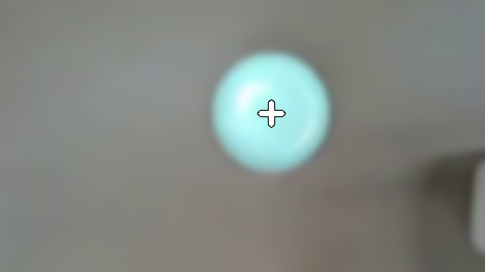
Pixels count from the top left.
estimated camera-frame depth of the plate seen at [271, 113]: 24.3 in.
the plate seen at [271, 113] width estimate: 7.9 in.
